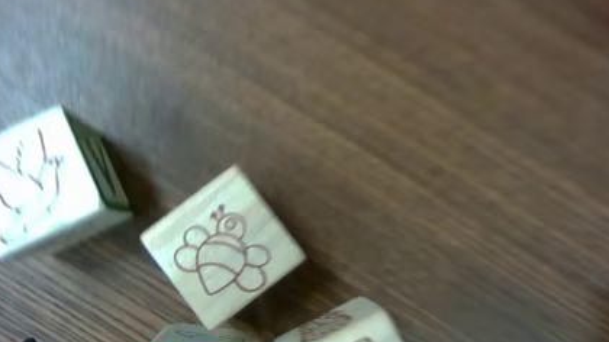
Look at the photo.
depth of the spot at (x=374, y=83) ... 0.159 m
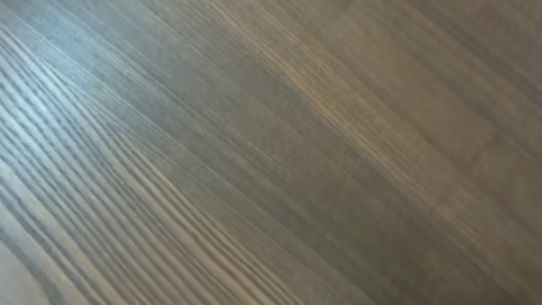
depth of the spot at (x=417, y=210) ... 0.416 m
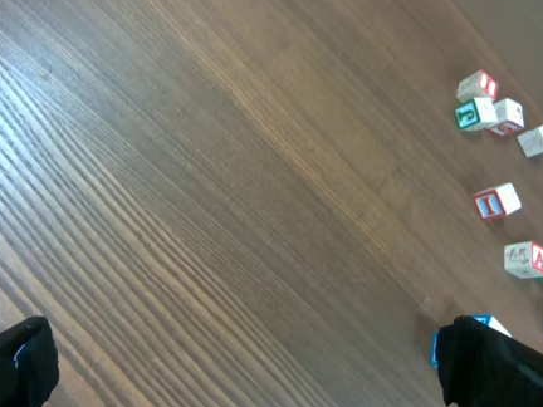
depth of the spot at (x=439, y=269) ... 0.408 m
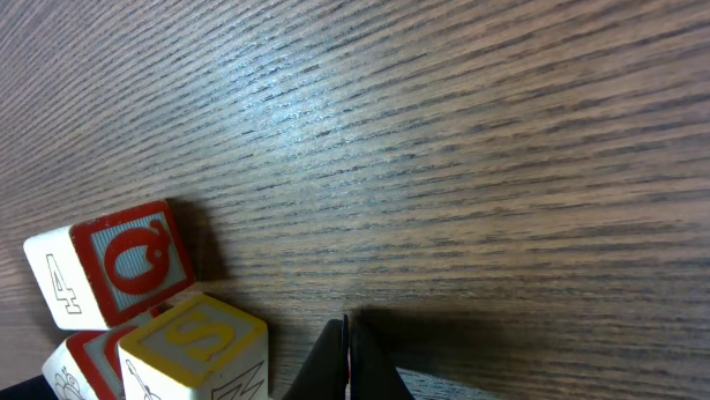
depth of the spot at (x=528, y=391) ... 0.080 m
